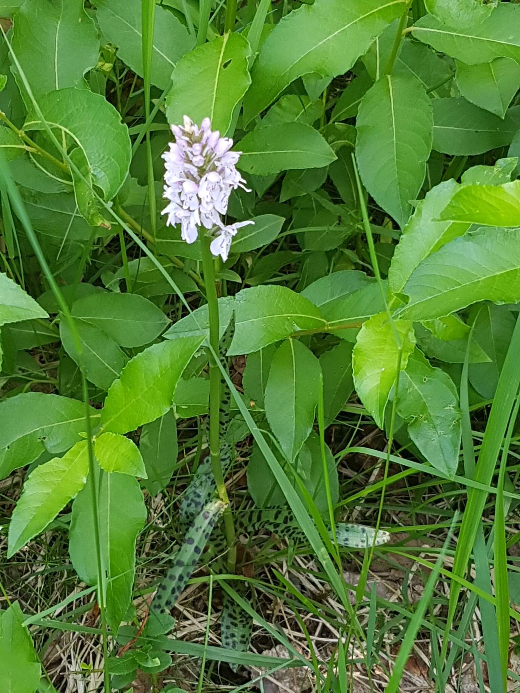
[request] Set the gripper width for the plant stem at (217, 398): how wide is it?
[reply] 0.4 centimetres
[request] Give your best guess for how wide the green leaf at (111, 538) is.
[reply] 3.1 centimetres
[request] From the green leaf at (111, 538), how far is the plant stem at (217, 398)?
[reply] 8.2 centimetres
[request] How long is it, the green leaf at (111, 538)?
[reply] 7.5 centimetres
